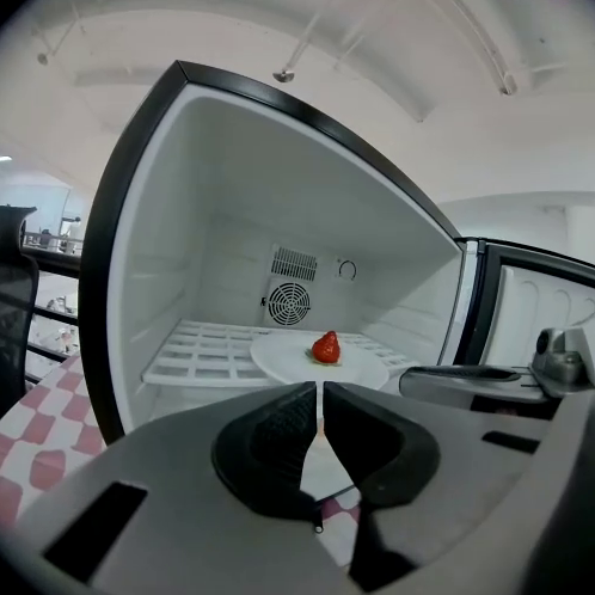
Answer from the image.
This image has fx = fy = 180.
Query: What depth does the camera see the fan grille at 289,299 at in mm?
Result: That's 318mm.
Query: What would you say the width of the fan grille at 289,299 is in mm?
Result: Close to 78mm.
